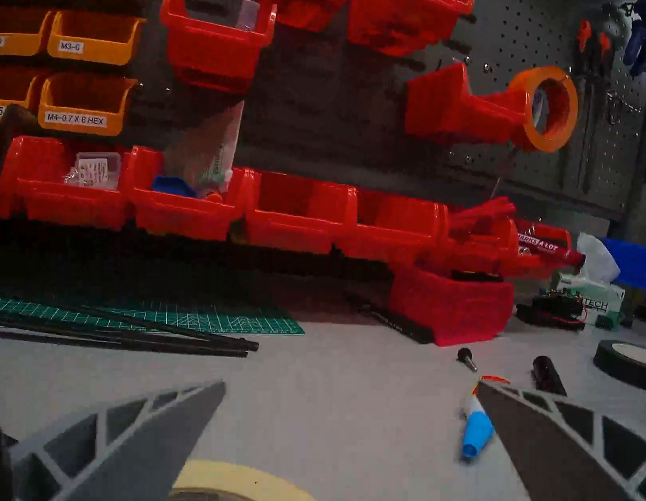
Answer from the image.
farther target (the black tape roll at (x=642, y=364), pixel (x=83, y=339)):
the black tape roll at (x=642, y=364)
distant one of pixel (x=522, y=141), pixel (x=282, y=6):
pixel (x=522, y=141)
pixel (x=576, y=26) camera distance:
637 mm
pixel (x=596, y=129) to the black tape roll at (x=642, y=364) straight line:
500 mm
